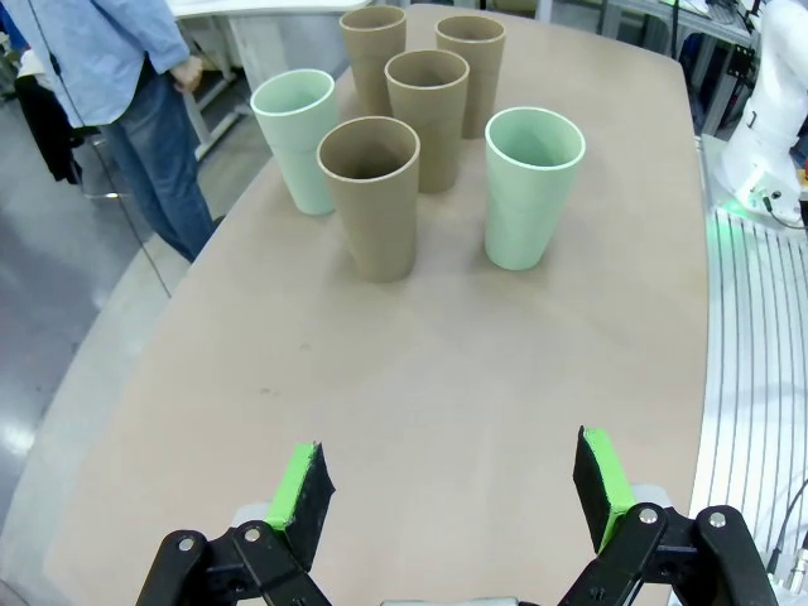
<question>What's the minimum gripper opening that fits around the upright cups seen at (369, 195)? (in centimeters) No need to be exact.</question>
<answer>Maybe 8 cm.</answer>
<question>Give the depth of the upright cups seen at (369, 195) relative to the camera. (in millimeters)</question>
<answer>Approximately 406 mm.</answer>
